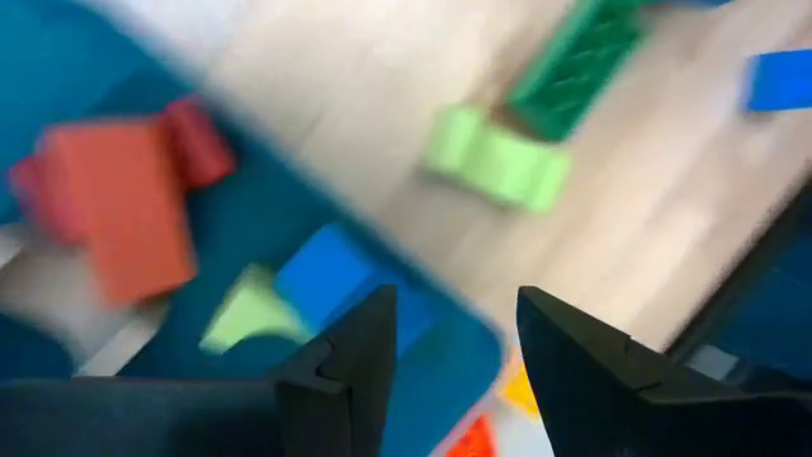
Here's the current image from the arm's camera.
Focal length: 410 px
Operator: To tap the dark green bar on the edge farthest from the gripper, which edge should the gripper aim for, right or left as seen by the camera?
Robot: right
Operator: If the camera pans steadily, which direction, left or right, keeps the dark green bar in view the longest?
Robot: right
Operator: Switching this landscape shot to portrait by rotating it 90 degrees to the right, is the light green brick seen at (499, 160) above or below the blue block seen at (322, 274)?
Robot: below
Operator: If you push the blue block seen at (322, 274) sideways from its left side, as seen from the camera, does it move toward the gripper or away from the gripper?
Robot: toward the gripper
